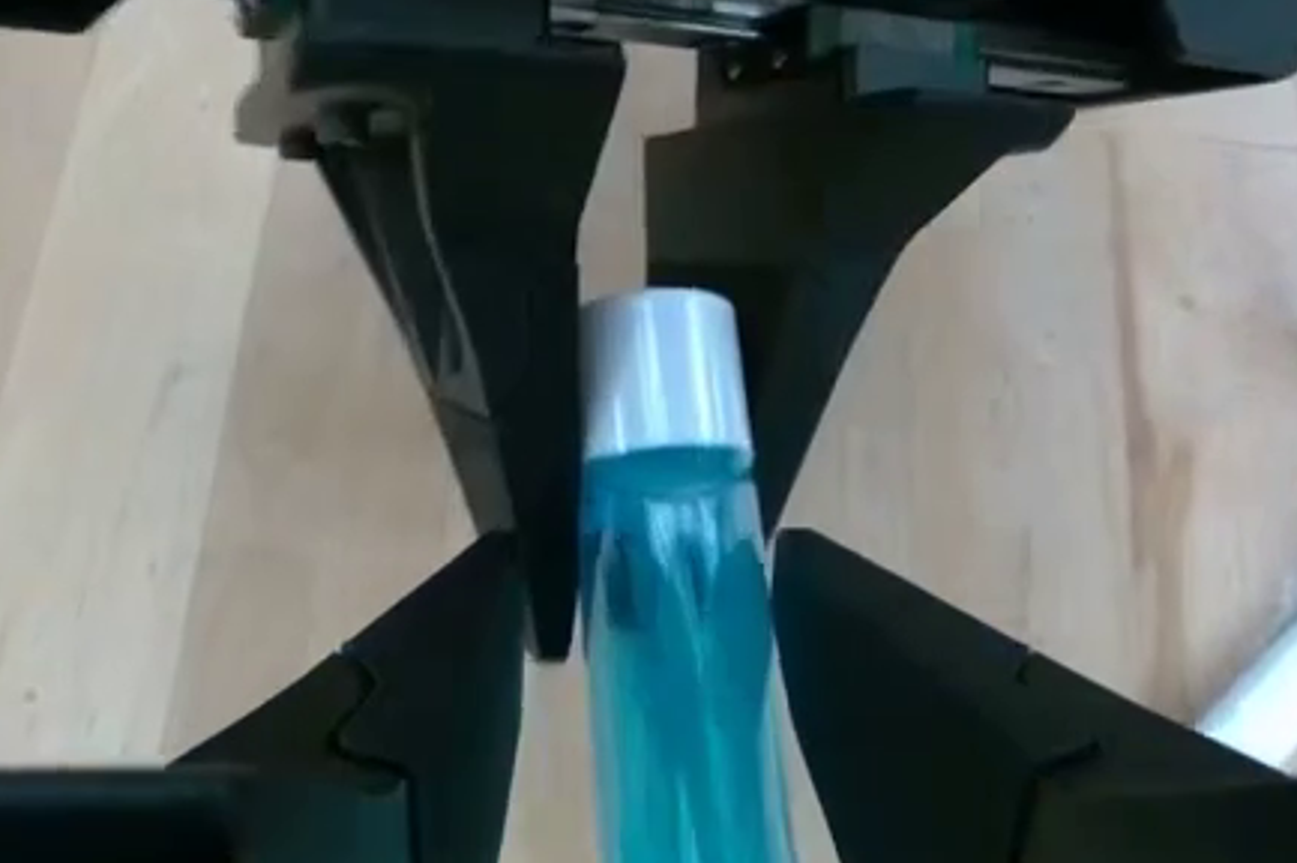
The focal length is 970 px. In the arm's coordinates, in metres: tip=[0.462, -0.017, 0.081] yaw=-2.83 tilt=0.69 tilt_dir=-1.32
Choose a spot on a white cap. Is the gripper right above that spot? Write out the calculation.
White cap: at (663, 394)
Where the gripper would land: (645, 562)
Offset right in the image ≈ 0.002 m
Offset up in the image ≈ 0.018 m
Image right, in the arm's axes = (cos(yaw), sin(yaw)) = (cos(-2.83), sin(-2.83)) = (-0.952, -0.307)
Image up, in the arm's axes = (-sin(yaw), cos(yaw)) = (0.307, -0.952)
Move = offset right · image right + offset up · image up = 0.002 · (-0.952, -0.307) + 0.018 · (0.307, -0.952) = (0.004, -0.018) m
New position = tip + move = (0.462, -0.017) + (0.004, -0.018) = (0.466, -0.035) m
Distance to move = √(0.004² + (-0.018)²) = 0.018 m
Lined up (within 0.02 m)? 0.018 < 0.02, so yes
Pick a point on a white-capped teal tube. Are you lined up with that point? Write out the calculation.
White-capped teal tube: at (678, 633)
Where the gripper would land: (645, 562)
Offset right in the image ≈ 0.003 m
Offset up in the image ≈ -0.008 m
Image right, in the arm's axes = (cos(yaw), sin(yaw)) = (cos(-2.83), sin(-2.83)) = (-0.952, -0.307)
Image up, in the arm's axes = (-sin(yaw), cos(yaw)) = (0.307, -0.952)
Move = offset right · image right + offset up · image up = 0.003 · (-0.952, -0.307) + (-0.008) · (0.307, -0.952) = (-0.005, 0.007) m
New position = tip + move = (0.462, -0.017) + (-0.005, 0.007) = (0.457, -0.010) m
Distance to move = √((-0.005)² + 0.007²) = 0.009 m
Lined up (within 0.02 m)? 0.009 < 0.02, so yes
